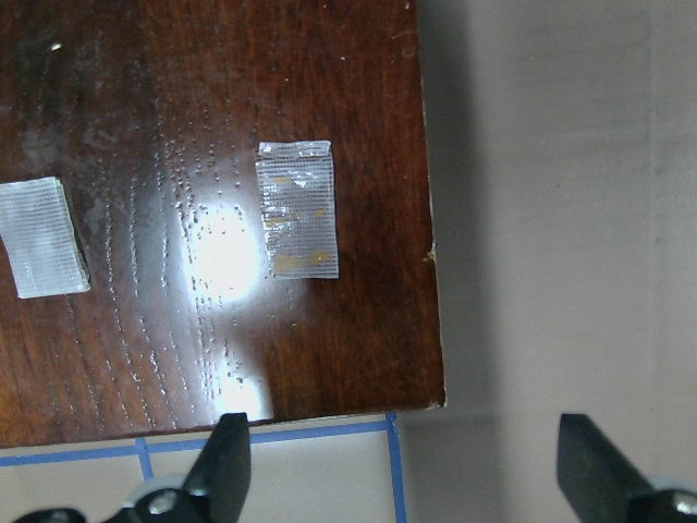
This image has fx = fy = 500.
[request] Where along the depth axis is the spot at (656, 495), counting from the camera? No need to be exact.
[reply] 11 cm
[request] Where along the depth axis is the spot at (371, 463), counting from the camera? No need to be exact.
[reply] 47 cm
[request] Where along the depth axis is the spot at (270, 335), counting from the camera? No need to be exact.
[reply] 23 cm
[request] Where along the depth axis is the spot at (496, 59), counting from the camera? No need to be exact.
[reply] 40 cm
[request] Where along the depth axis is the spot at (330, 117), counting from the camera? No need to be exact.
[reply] 21 cm
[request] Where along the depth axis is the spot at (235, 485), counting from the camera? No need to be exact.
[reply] 13 cm
